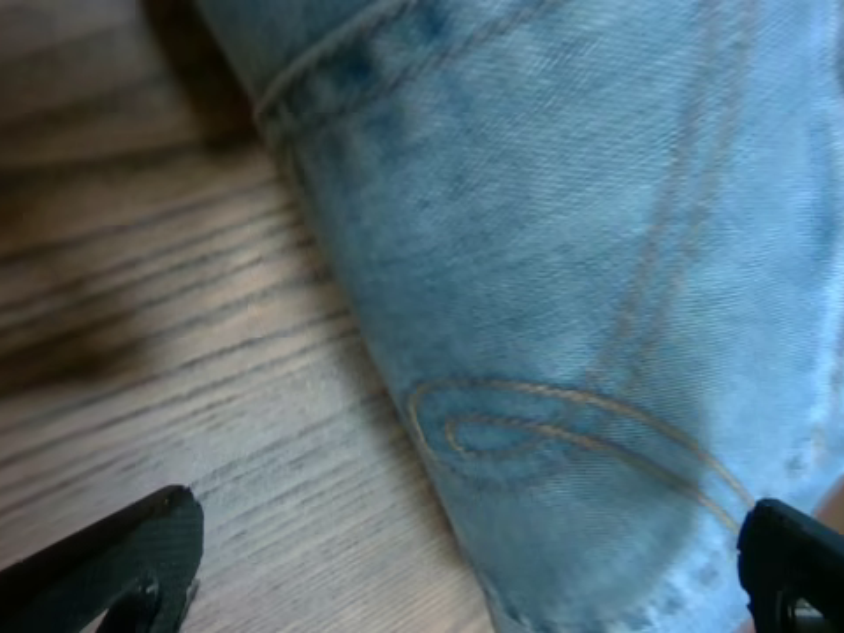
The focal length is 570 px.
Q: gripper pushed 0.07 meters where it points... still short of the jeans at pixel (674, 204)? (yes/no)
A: no
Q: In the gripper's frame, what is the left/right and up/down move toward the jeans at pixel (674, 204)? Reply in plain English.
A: In the end effector's frame, pointing the fingers straight at the jeans at pixel (674, 204) calls for a shift of 1.5 inches to the right and 1.8 inches up.
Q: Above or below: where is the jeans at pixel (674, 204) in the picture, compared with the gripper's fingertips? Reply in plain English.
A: In the picture, the jeans at pixel (674, 204) is above the gripper's fingertips.
